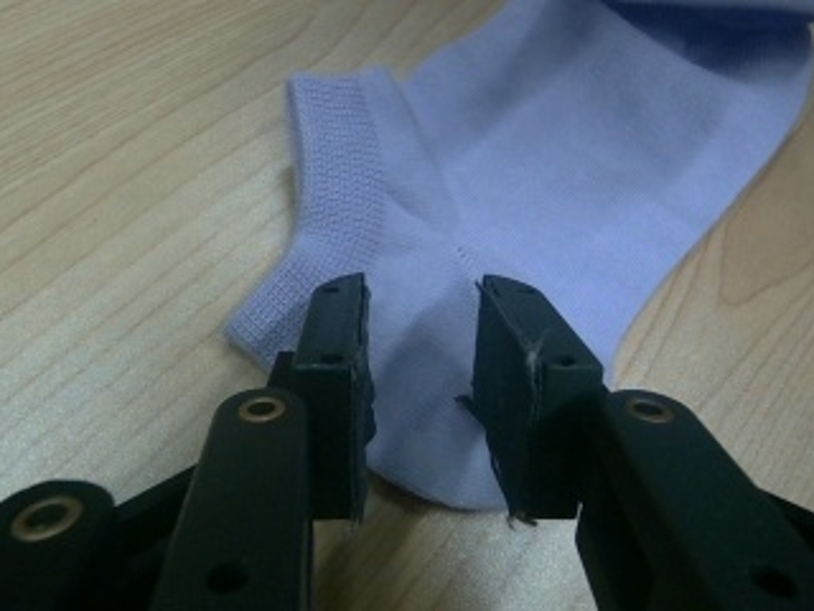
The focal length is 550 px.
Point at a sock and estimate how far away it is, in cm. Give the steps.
Position in the image: (540, 164)
Edges: (361, 75), (650, 295)
Span in pixels = sqrt((650 - 361)^2 + (295 - 75)^2) = 363 px
True span: about 8.2 cm
Depth = focal length * true span / span in pixels = 550 * 8.2 / 363 = 12.4 cm
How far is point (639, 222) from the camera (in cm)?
13.3
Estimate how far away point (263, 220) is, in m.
0.123
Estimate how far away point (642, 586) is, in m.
0.056
